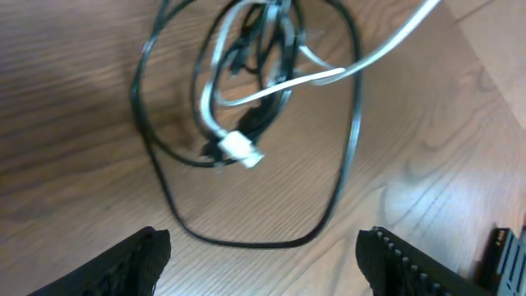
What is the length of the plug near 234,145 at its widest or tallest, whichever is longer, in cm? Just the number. 2.6
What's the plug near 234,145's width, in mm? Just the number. 15
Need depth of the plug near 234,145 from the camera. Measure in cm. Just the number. 16.4
